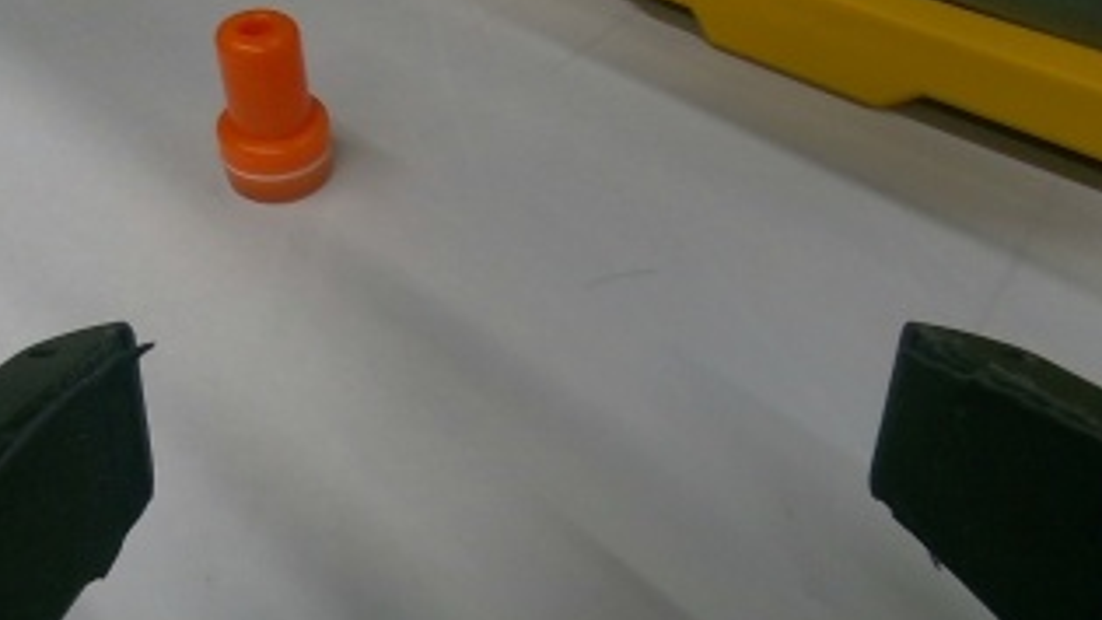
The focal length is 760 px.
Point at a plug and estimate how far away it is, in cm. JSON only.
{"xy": [274, 106], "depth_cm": 16.4}
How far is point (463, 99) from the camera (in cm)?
20.3
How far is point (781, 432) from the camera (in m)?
0.139
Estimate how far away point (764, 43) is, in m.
0.207
